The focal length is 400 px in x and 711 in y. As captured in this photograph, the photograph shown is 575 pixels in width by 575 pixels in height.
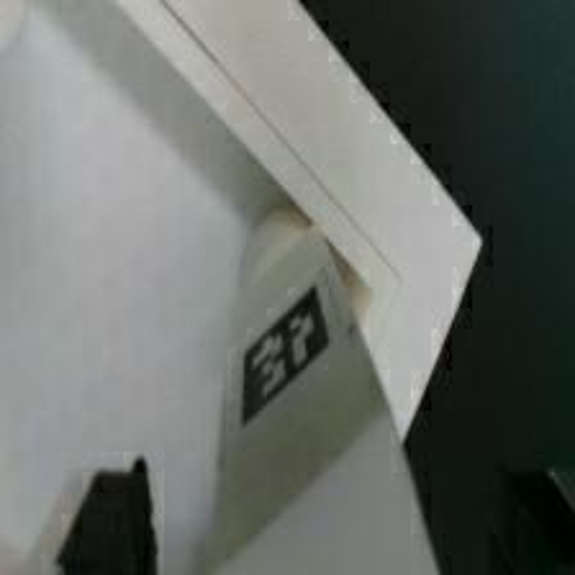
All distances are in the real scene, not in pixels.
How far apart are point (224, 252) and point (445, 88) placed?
3.63 inches

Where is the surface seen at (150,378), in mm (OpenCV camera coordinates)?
(-55, 21, 158)

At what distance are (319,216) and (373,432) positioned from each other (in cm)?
7.2

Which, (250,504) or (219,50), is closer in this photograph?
(250,504)

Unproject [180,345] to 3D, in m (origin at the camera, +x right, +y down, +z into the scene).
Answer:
(-0.043, 0.014, 0.157)

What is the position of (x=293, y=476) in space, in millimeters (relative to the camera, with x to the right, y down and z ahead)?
(0, 17, 65)

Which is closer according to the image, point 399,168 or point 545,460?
point 399,168

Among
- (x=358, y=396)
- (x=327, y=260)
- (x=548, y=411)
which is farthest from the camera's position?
(x=548, y=411)

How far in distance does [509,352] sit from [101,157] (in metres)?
0.173

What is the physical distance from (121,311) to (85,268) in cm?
1.5

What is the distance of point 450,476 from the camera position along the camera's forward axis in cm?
18.6

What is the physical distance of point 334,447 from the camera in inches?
2.47

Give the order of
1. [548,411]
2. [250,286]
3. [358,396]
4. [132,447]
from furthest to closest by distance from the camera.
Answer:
[548,411] → [132,447] → [250,286] → [358,396]

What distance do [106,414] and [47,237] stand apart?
43 mm

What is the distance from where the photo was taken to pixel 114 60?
0.451 feet

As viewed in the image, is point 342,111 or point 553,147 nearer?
point 342,111

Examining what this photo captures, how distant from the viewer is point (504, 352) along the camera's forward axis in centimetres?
18.0

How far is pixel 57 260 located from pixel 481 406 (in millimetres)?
176

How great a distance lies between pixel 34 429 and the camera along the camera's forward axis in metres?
0.155

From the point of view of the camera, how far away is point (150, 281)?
0.497 feet

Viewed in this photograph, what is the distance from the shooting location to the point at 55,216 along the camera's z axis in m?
0.143

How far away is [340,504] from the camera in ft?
0.203

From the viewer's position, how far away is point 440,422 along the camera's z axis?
181 mm
